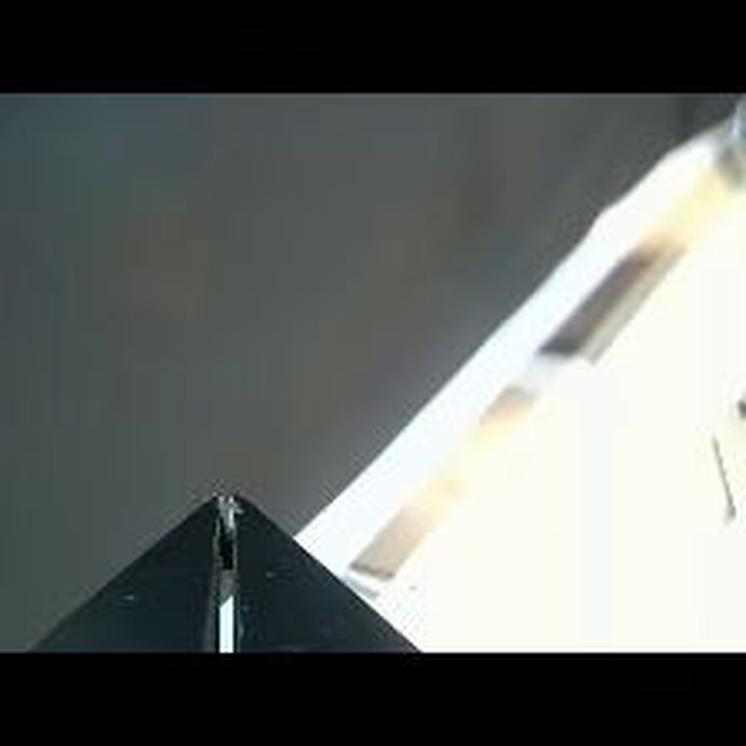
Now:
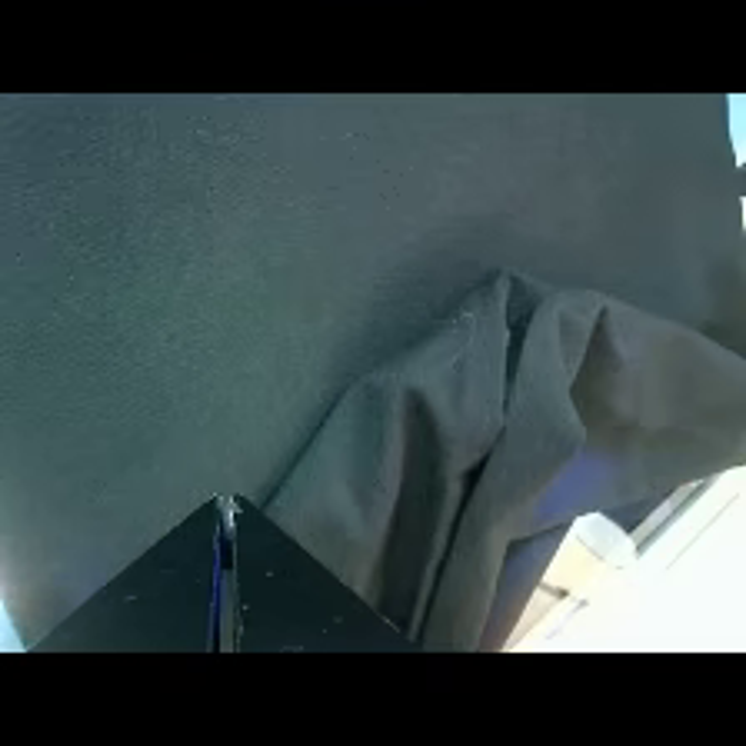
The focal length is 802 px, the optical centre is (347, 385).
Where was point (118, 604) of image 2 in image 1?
on the gripper
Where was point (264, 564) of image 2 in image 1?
on the gripper
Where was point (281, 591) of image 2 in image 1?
on the gripper
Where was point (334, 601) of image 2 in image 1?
on the gripper
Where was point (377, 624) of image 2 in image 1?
on the gripper
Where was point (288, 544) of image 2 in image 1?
on the gripper
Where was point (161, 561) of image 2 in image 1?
on the gripper
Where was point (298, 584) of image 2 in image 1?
on the gripper
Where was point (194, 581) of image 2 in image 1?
on the gripper
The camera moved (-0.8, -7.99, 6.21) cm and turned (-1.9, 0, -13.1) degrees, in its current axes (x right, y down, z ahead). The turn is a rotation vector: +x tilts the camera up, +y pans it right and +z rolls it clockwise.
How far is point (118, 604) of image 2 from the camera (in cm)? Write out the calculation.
Same point in image 1: it moves with the camera, so can't triangulate
Estimated depth: about 11.1 cm
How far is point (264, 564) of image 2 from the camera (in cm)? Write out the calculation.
Same point in image 1: it moves with the camera, so can't triangulate
Estimated depth: about 12.6 cm
